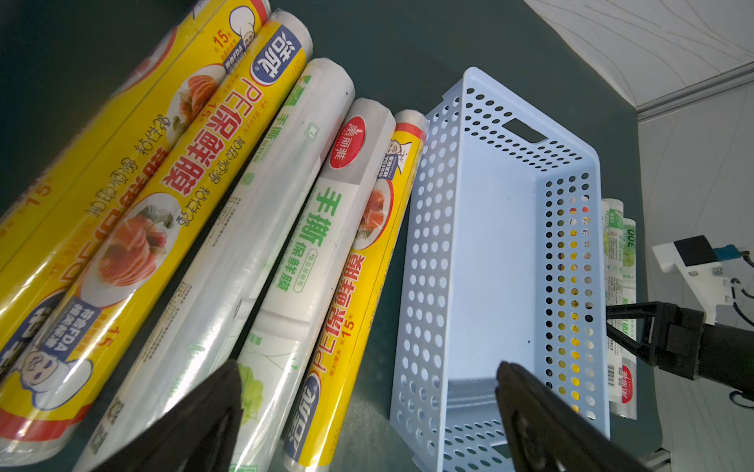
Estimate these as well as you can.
the yellow-labelled cylindrical plastic-wrap roll at (129,258) approach depth from fingertips:
6.8 cm
the basket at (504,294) L/R of the jaws:
Right
sideways and up-down gripper shift to the yellow-labelled cylindrical plastic-wrap roll at (129,258):
14.1 cm left, then 0.4 cm up
distance from fingertips to the slim white cylindrical plastic-wrap roll at (200,325):
12.6 cm
the basket approach depth from fingertips:
22.0 cm
